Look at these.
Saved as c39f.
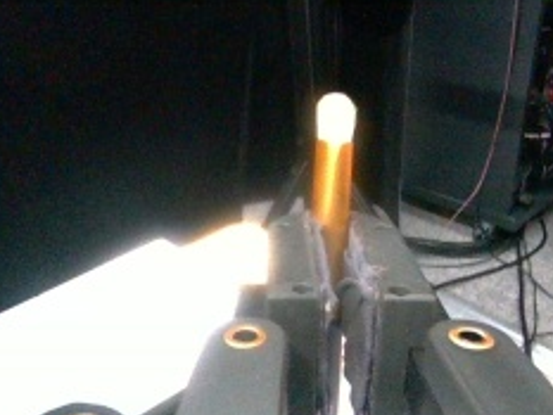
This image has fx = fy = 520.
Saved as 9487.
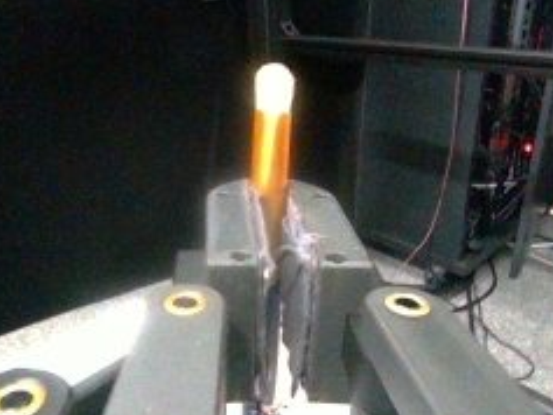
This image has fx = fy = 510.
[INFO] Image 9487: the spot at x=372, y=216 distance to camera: 1.74 m.
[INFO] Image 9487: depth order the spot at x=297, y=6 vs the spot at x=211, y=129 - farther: The spot at x=297, y=6.
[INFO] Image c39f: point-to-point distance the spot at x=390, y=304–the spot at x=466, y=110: 1.49 m.
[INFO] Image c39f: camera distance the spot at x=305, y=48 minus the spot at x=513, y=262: -0.25 m.
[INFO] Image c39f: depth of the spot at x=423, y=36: 1.44 m.
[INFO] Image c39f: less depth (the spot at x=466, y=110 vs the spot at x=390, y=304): The spot at x=390, y=304.
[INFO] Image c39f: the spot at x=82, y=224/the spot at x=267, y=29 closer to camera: The spot at x=82, y=224.
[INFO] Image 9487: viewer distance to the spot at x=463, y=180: 1.50 m.
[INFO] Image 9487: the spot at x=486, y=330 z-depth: 1.51 m.
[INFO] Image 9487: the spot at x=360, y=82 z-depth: 1.47 m.
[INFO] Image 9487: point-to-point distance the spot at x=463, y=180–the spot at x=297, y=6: 0.67 m.
